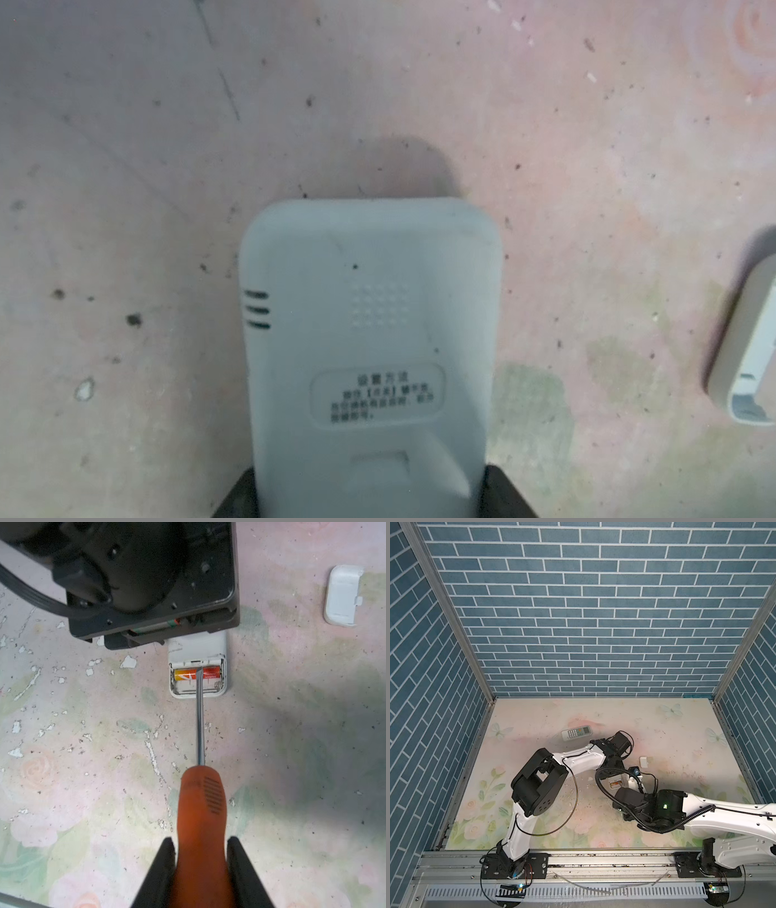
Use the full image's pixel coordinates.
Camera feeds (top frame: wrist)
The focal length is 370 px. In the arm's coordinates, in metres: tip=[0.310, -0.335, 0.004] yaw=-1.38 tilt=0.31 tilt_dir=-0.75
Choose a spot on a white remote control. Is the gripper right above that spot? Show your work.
White remote control: at (369, 318)
Where the gripper would land: (366, 484)
Gap right in the picture ≈ -0.002 m
Gap up in the picture ≈ 0.046 m
Picture right, in the arm's axes = (cos(yaw), sin(yaw)) = (cos(-1.38), sin(-1.38)) = (0.190, -0.982)
Picture up, in the arm's axes = (-sin(yaw), cos(yaw)) = (0.982, 0.190)
Move = gap right × picture right + gap up × picture up = -0.002 × (0.190, -0.982) + 0.046 × (0.982, 0.190) = (0.045, 0.011) m
New position = tip + move = (0.310, -0.335) + (0.045, 0.011) = (0.355, -0.324) m
Distance to move = √(0.045² + 0.011²) = 0.046 m
Lined up (within 0.02 m)? 0.046 ≥ 0.02, so no
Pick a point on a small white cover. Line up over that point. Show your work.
Small white cover: at (757, 341)
Where the gripper would land: (366, 484)
Gap right in the picture ≈ 0.137 m
Gap up in the picture ≈ 0.017 m
Picture right, in the arm's axes = (cos(yaw), sin(yaw)) = (cos(-1.38), sin(-1.38)) = (0.190, -0.982)
Picture up, in the arm's axes = (-sin(yaw), cos(yaw)) = (0.982, 0.190)
Move = gap right × picture right + gap up × picture up = 0.137 × (0.190, -0.982) + 0.017 × (0.982, 0.190) = (0.043, -0.131) m
New position = tip + move = (0.310, -0.335) + (0.043, -0.131) = (0.353, -0.466) m
Distance to move = √(0.043² + (-0.131)²) = 0.138 m
Lined up to begin with (within 0.02 m)? 0.138 ≥ 0.02, so no
